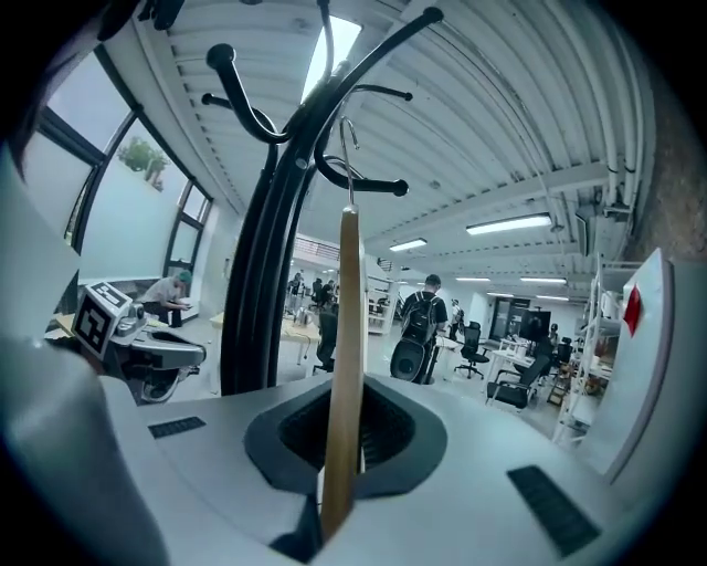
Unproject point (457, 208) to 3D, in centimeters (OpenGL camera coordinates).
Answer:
(158.8, 118.6, -215.7)

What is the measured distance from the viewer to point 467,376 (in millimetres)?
2950

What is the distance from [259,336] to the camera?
0.125 metres

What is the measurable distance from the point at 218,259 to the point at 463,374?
604.0 cm

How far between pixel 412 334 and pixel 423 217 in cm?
226.0

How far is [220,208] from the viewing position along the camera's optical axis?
9.324ft

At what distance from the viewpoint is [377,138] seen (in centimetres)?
147.3

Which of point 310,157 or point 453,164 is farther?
point 453,164

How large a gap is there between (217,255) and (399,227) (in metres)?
4.104

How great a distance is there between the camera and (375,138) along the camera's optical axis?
148.2 centimetres

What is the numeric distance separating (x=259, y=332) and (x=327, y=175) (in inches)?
7.07

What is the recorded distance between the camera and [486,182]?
1577 mm

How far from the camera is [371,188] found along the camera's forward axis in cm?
18.3

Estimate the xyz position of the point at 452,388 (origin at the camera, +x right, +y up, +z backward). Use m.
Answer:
(1.747, -1.804, -2.420)

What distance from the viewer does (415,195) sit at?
2.329 metres

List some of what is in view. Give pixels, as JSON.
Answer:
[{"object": "wooden clothes hanger", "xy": [345, 364]}]

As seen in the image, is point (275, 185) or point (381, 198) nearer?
point (275, 185)

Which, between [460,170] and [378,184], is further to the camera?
[460,170]
